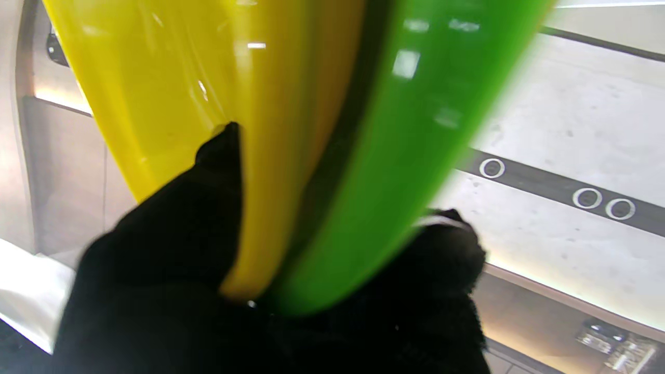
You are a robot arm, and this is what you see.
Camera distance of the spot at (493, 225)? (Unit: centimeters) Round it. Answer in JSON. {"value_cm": 45}
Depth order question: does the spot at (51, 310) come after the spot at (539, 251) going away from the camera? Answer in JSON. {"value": true}
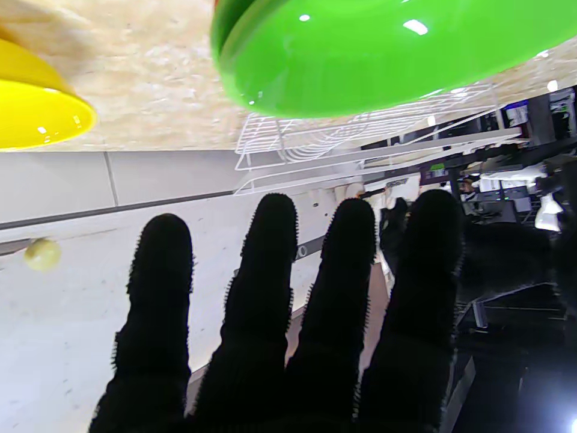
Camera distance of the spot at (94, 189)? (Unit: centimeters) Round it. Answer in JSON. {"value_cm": 52}
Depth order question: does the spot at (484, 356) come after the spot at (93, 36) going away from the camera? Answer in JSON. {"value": true}
